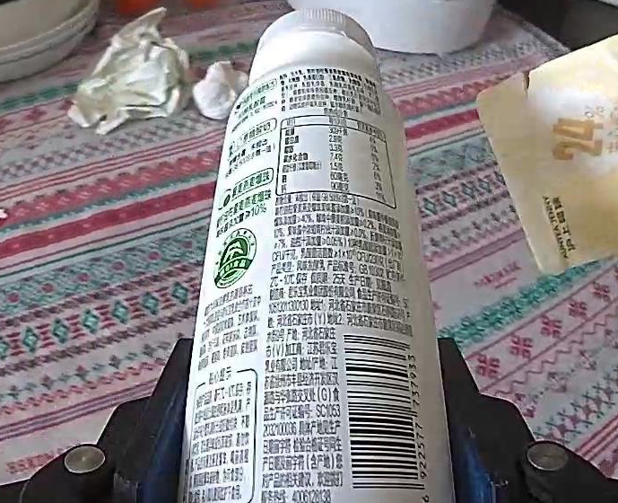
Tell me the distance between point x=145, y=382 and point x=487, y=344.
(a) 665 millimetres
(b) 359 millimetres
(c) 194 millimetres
(c)
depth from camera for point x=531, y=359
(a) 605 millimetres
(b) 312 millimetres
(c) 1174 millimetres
(b)
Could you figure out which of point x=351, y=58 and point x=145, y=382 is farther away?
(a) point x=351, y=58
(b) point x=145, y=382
(b)
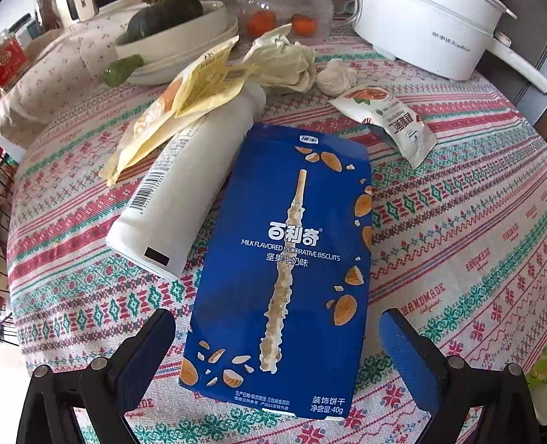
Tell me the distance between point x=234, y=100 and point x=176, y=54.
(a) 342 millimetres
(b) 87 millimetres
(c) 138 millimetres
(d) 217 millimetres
(c)
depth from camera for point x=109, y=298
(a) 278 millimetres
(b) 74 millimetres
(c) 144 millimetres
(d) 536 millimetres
(c)
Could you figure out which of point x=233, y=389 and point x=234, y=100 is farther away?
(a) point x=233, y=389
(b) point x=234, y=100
(b)
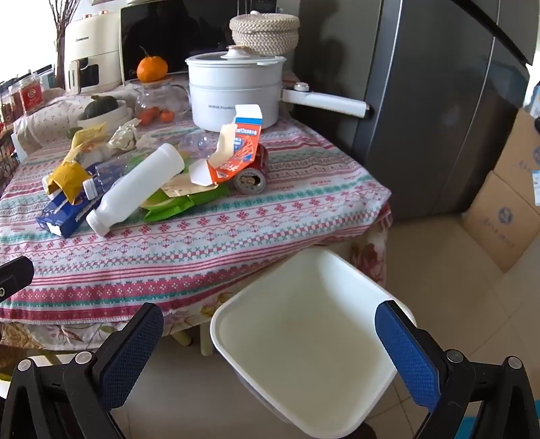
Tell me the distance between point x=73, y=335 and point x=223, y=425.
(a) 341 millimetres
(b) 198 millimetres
(a)
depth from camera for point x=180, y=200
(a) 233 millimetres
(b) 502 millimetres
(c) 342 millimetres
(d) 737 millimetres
(c)
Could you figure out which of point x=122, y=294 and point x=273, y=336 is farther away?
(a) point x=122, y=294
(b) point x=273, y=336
(b)
